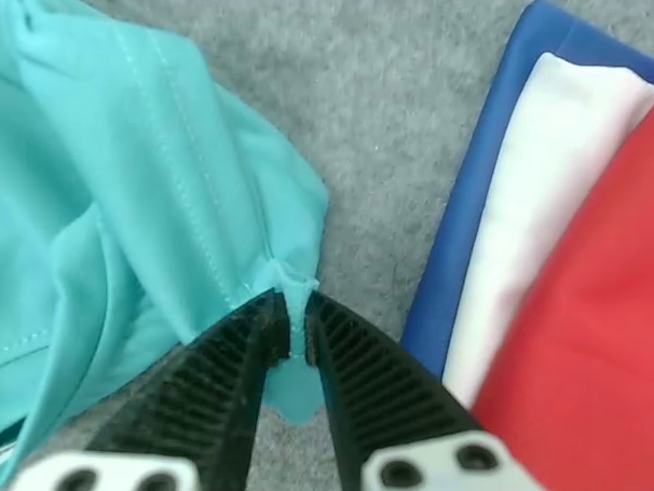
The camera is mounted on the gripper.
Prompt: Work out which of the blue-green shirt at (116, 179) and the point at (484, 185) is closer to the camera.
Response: The blue-green shirt at (116, 179) sits closer.

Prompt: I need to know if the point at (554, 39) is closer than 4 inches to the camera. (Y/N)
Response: N.

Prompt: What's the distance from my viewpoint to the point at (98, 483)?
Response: Its depth is about 2.8 inches.

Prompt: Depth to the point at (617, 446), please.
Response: 4.5 inches, roughly.

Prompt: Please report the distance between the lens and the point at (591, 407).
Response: The camera is 4.5 inches from the point at (591, 407).

